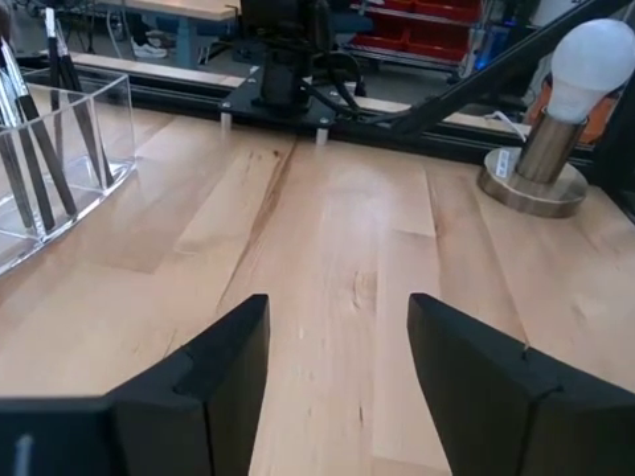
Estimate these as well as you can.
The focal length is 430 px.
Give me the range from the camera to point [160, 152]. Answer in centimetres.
39.9

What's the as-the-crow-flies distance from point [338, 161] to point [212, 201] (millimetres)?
148

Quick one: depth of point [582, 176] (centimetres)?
42.2

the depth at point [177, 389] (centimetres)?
6.0

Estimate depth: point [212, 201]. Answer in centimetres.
33.9

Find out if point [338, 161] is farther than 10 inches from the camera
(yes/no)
Yes

